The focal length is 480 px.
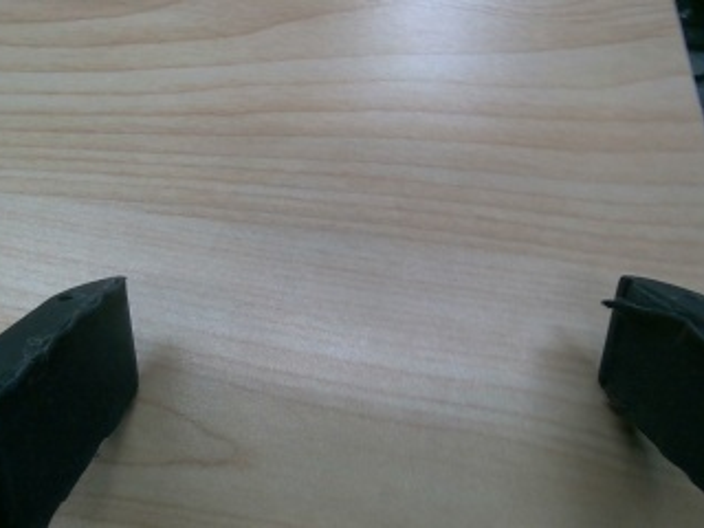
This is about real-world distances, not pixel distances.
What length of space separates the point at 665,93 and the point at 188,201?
13.2 cm

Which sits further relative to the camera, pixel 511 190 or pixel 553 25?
pixel 553 25

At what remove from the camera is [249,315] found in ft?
0.33

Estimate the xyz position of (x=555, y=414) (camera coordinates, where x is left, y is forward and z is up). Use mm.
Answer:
(-40, 95, -29)

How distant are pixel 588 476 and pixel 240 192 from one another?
9.4 centimetres

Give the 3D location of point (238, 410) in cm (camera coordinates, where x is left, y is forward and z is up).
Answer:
(2.2, 9.3, -2.9)

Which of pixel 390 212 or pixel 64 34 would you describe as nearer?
pixel 390 212

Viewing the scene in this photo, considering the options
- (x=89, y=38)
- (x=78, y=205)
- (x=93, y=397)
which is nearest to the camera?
(x=93, y=397)

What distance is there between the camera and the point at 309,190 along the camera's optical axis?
11.7 cm

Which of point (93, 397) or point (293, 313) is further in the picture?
point (293, 313)

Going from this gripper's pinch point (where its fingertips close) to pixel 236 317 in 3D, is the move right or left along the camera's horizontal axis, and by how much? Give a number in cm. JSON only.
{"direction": "left", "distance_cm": 2.8}

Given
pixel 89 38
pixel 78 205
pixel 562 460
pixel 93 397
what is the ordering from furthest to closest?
pixel 89 38 > pixel 78 205 > pixel 562 460 > pixel 93 397

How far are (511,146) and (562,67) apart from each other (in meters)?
0.04

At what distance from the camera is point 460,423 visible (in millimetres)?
93

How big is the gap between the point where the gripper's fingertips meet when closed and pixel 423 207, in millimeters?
25

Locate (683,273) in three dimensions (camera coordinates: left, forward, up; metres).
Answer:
(-0.074, 0.110, -0.002)

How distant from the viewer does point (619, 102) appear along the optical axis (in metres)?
0.13

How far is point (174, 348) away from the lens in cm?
9.8

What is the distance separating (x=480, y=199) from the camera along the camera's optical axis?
11.7cm

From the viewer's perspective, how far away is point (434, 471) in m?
0.09

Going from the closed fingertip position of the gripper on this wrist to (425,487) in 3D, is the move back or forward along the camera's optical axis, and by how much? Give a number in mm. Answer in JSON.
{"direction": "back", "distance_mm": 25}

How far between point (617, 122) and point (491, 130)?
0.112 feet

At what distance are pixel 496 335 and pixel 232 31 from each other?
115mm

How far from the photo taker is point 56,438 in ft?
0.20

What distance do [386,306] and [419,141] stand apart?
0.05 m

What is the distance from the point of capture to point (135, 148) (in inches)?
4.74

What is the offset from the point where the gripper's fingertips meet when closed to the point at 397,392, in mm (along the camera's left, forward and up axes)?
(-6, -17, -19)
